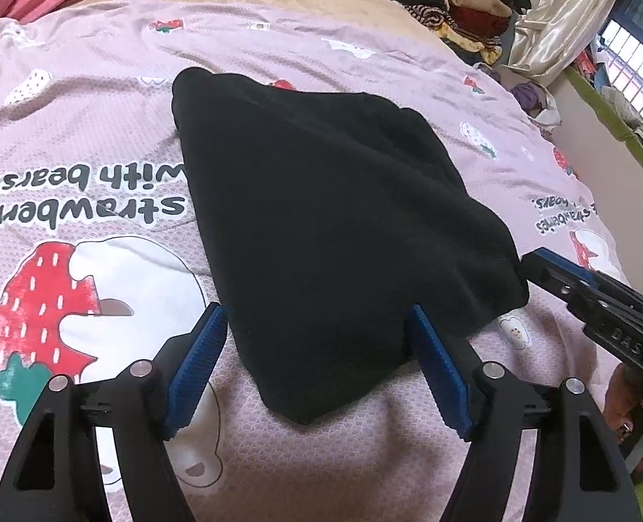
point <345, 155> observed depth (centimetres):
17.9
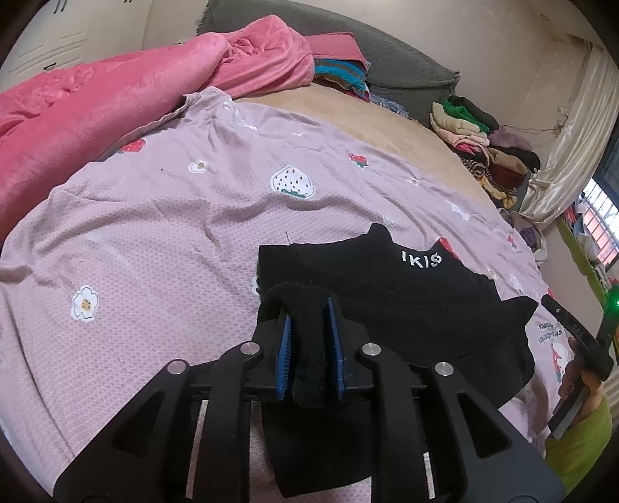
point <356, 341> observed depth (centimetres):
8.3
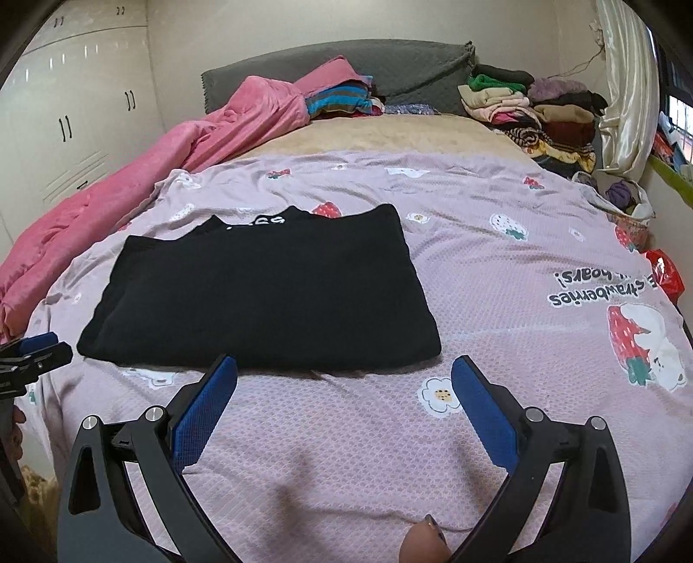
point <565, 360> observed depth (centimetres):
17.0
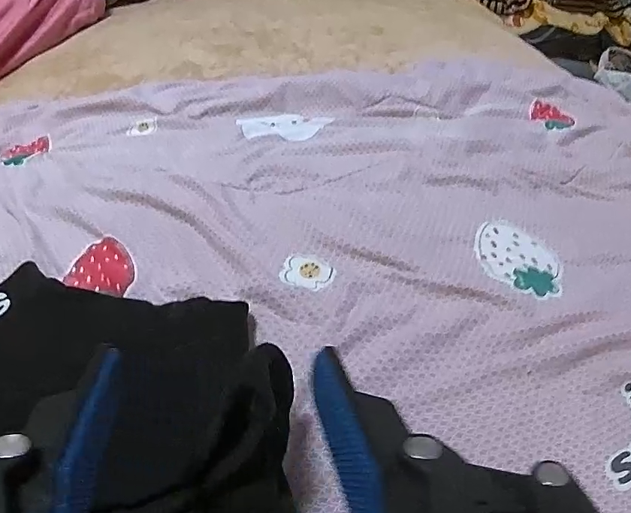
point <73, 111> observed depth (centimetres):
50.1
